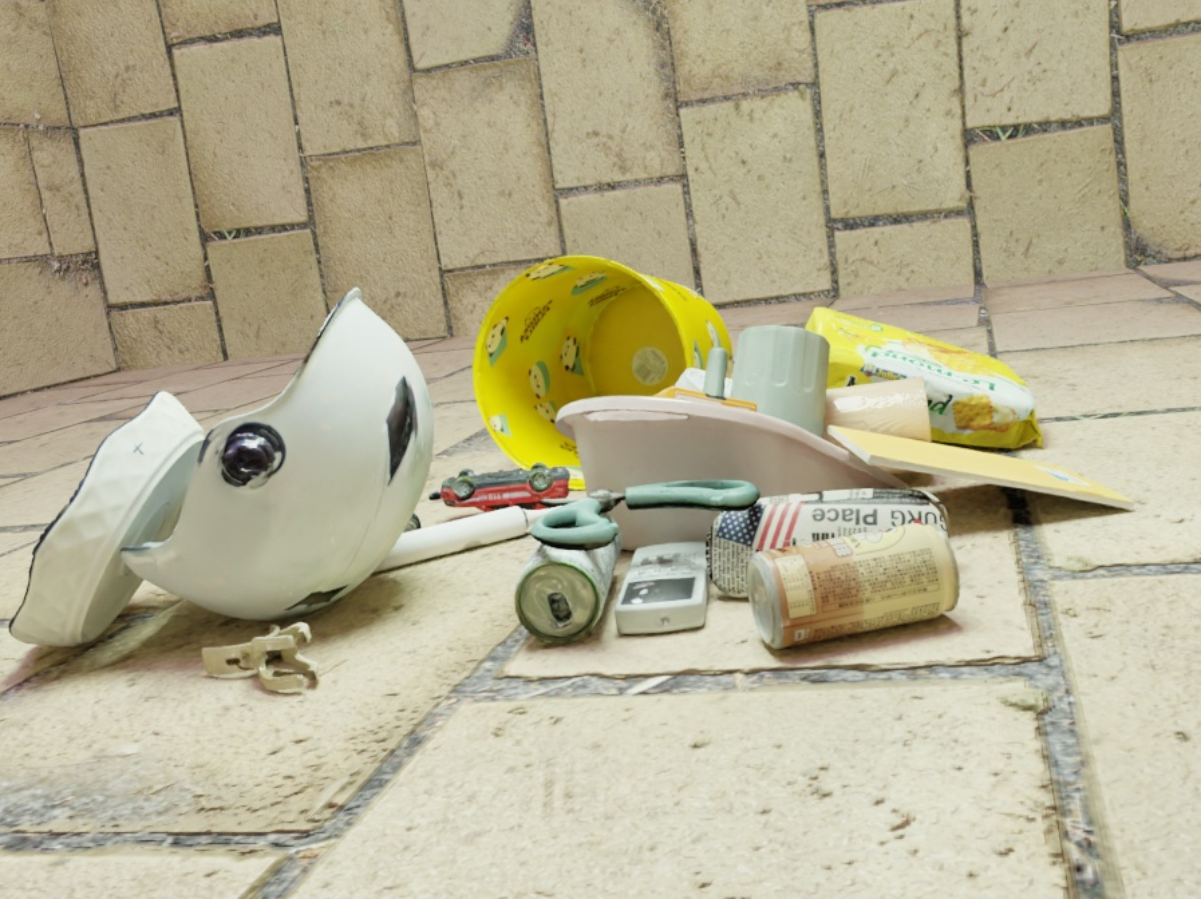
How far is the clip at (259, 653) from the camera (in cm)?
79.0
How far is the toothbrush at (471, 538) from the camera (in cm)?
105.1
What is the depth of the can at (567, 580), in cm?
84.1
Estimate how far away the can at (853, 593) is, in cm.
73.4
